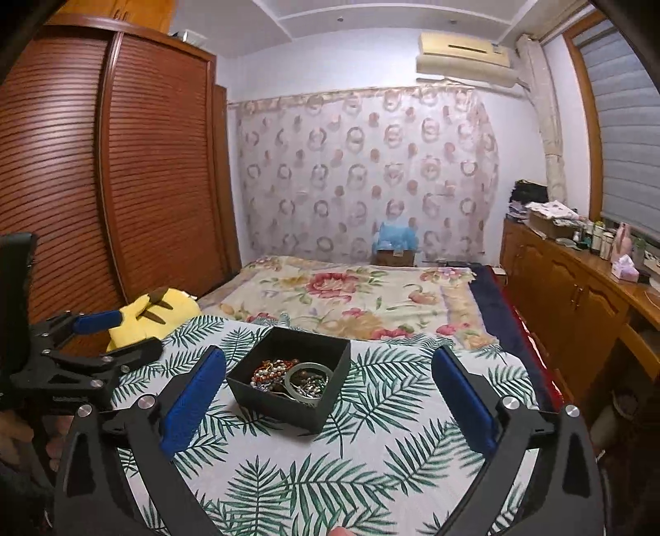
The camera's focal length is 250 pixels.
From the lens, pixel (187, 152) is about 1.02 metres away.
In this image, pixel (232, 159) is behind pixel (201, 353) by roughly 1.69 metres.
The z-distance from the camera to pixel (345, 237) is 2.22 metres.
